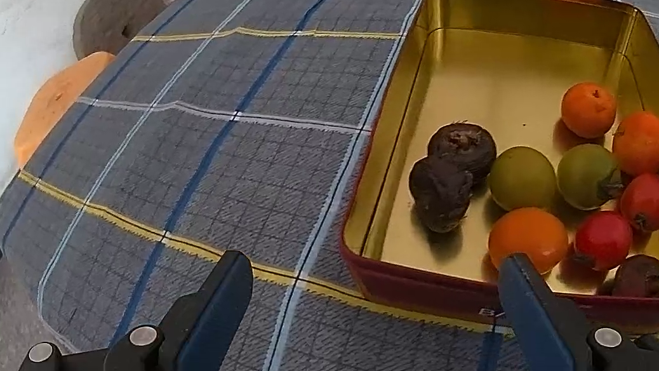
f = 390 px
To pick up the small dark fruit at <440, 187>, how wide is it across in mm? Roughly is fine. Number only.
32
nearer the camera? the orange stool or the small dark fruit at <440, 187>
small dark fruit
